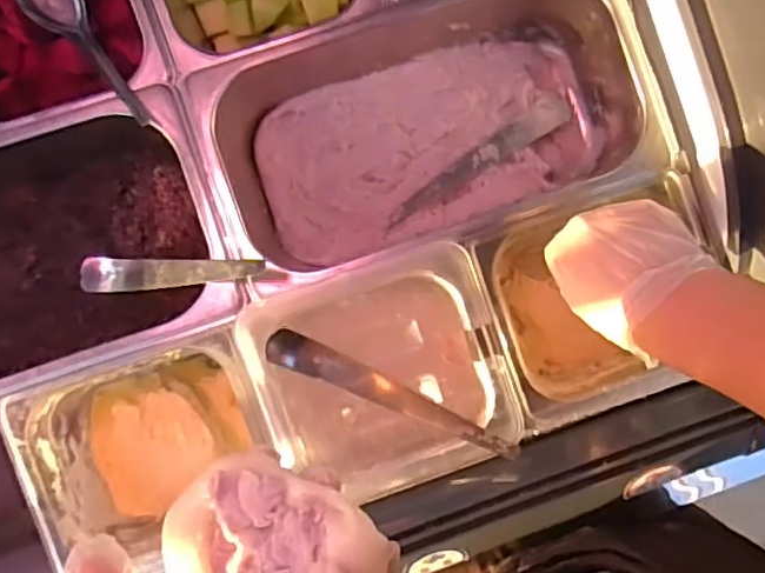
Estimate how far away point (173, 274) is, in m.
0.51
